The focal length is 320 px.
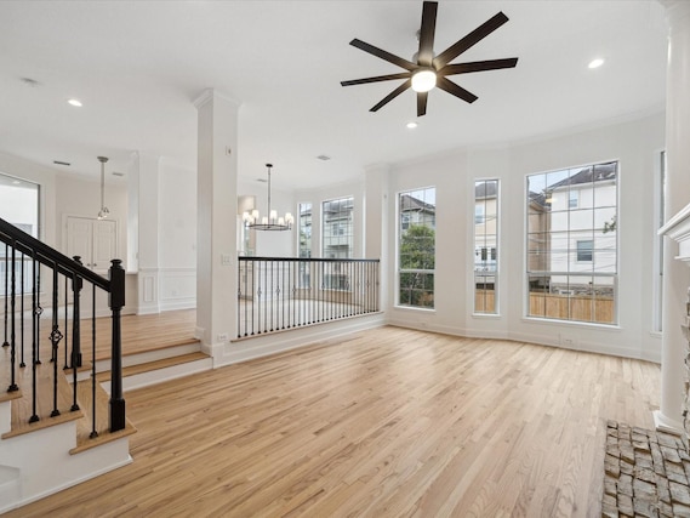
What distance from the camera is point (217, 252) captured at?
383 centimetres

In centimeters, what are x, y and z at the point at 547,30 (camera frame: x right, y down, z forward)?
(175, -196, 274)

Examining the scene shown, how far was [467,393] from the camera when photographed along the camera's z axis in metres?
3.15

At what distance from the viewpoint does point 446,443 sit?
2.31 metres

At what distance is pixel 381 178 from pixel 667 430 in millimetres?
5371

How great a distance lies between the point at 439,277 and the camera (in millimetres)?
5881

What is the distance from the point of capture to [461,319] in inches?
219

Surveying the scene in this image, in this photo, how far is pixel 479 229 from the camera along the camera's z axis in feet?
18.3

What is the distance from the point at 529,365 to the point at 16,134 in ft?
26.4

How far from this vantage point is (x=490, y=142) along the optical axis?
533cm

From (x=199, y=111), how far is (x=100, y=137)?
2.37 meters

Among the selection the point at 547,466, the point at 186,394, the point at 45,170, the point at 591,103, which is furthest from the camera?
the point at 45,170

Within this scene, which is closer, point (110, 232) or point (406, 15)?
point (406, 15)

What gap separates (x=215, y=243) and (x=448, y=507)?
3.31m

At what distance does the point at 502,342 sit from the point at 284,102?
480 cm

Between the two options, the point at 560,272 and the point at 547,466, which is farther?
the point at 560,272

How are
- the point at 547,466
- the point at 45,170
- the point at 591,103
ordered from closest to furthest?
1. the point at 547,466
2. the point at 591,103
3. the point at 45,170

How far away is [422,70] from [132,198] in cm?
587

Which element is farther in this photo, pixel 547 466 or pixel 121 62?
pixel 121 62

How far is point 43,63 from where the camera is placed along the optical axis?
3253 mm

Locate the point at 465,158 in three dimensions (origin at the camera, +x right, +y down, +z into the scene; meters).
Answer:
(2.10, -1.75, 5.57)

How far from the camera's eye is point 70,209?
23.3 ft

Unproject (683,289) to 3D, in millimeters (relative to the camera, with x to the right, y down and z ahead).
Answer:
(2563, 230, 2393)
